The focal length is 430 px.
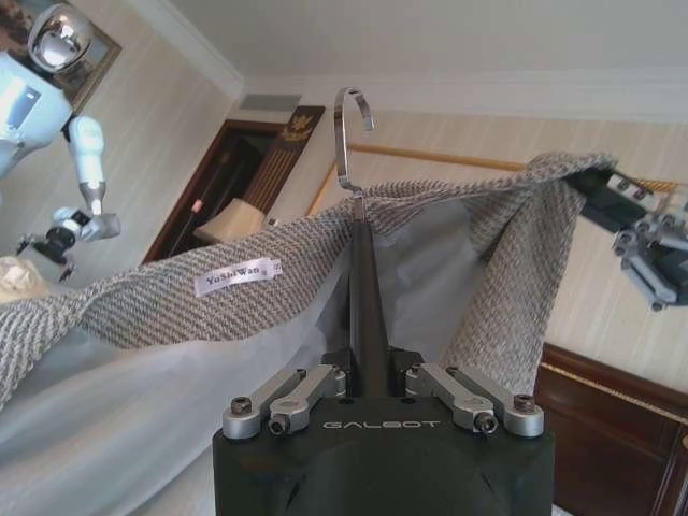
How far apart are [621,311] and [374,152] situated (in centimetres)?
161.7

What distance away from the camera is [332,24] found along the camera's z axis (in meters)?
2.58

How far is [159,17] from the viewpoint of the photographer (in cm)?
321.3

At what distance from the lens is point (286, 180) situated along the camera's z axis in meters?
3.00

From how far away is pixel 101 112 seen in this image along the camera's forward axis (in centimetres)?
309.7

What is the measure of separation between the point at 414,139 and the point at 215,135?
6.806 ft

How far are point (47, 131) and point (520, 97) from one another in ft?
7.01

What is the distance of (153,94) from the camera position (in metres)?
3.33

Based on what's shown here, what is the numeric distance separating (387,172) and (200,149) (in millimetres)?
2010

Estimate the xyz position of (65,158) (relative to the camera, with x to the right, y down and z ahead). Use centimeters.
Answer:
(-201.1, -75.5, 300.2)

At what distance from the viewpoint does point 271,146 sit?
3.24 meters

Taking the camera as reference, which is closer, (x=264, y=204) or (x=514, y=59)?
(x=514, y=59)

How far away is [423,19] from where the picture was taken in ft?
7.29

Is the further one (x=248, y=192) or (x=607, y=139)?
(x=248, y=192)

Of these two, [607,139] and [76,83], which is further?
[76,83]

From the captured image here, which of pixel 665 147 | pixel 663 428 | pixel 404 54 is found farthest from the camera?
pixel 404 54

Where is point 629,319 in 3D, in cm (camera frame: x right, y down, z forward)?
(107.0, 21.1, 159.1)

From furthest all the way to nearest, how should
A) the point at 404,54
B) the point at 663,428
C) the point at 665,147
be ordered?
the point at 404,54
the point at 665,147
the point at 663,428

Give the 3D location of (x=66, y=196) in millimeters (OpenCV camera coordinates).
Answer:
(-2049, -497, 3072)

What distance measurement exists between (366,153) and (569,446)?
1.93 meters

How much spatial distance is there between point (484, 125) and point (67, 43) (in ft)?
6.21

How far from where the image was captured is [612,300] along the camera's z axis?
1647mm

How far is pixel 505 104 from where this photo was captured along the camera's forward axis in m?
2.26
